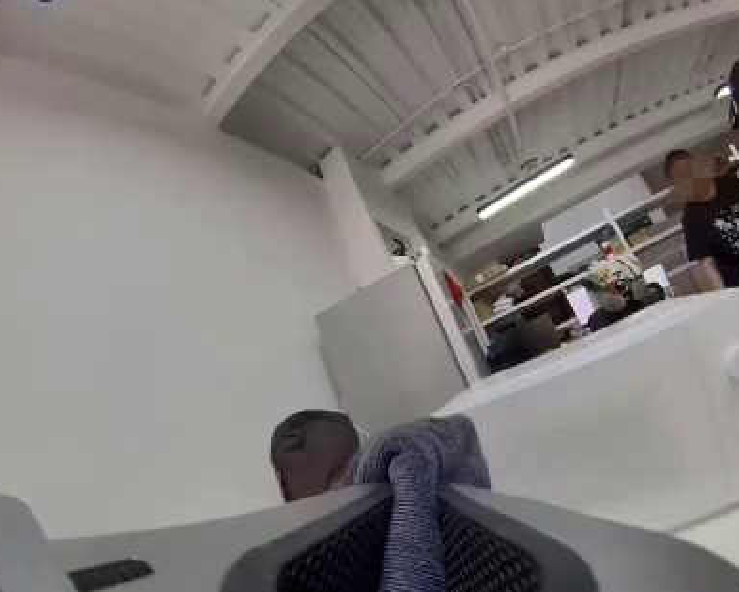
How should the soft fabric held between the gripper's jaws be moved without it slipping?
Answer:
Keep a firm grip and lift slowly
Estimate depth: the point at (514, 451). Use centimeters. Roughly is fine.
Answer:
29 centimetres
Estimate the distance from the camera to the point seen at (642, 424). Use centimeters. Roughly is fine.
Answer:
21 centimetres
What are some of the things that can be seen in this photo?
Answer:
Gripper, cloth, shelves, ceiling light, people
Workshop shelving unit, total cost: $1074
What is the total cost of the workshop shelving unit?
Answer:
$1074
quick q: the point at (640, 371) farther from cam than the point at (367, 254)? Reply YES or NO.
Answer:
NO
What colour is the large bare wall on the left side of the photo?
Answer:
The wall is white.
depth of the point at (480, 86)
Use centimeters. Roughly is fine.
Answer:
197 centimetres
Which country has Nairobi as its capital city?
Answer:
Kenya
